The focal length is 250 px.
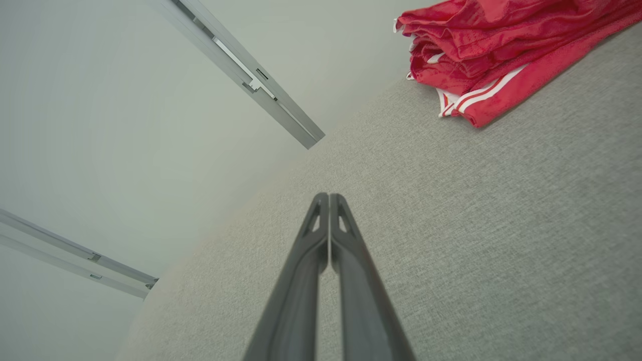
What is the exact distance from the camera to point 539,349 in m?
0.11

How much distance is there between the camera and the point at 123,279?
39.54 inches

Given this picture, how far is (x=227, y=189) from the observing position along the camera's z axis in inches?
33.54

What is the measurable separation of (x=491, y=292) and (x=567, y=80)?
0.570 ft

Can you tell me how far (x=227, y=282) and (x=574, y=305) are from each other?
34.0cm

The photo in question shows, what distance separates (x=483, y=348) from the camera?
129mm

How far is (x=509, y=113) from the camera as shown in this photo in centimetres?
19.7

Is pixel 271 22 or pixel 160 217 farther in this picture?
pixel 160 217

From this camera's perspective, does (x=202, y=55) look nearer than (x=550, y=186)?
No

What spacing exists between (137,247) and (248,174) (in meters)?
0.60

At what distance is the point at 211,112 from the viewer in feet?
2.27

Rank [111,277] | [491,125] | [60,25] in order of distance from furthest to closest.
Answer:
[111,277], [60,25], [491,125]

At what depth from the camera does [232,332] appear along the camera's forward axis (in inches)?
10.40

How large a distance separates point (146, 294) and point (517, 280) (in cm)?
129.9

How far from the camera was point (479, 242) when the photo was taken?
0.16 m

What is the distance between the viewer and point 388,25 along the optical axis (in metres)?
0.60

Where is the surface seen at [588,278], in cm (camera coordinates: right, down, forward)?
(13.4, 4.9, 11.6)

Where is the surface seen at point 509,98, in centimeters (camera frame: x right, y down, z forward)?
(15.5, -6.7, 19.6)

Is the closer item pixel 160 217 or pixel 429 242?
pixel 429 242

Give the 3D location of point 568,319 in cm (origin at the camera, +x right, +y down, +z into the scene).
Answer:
(12.1, 6.8, 11.3)

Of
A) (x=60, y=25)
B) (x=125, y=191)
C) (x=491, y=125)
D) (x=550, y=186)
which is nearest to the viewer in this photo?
(x=550, y=186)

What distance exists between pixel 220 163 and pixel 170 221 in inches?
13.59
